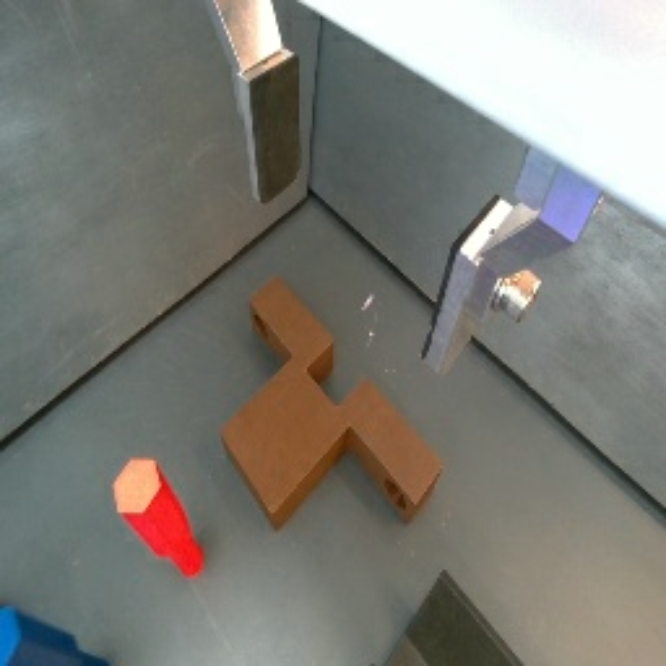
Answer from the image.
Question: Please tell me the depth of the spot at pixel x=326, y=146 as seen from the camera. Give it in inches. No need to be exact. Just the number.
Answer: 17

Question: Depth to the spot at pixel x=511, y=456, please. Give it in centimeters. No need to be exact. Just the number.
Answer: 31

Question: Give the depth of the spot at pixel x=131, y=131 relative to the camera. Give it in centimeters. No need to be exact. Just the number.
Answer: 34

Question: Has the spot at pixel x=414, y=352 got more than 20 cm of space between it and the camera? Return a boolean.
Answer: True

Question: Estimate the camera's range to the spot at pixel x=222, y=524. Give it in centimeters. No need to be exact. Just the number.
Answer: 28

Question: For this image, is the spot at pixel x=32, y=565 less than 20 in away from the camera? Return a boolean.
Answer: True

